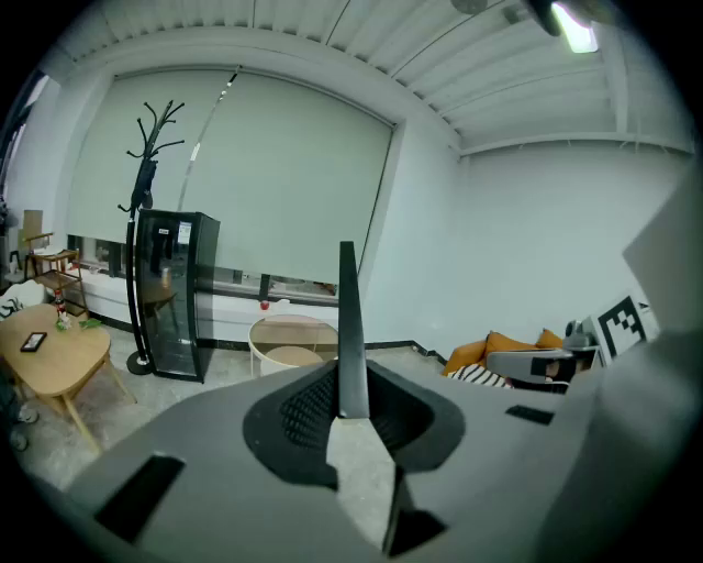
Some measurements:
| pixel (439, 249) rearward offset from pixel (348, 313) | 5.8 ft |
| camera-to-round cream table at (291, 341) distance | 4.2 ft |
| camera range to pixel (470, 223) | 5.5 ft |
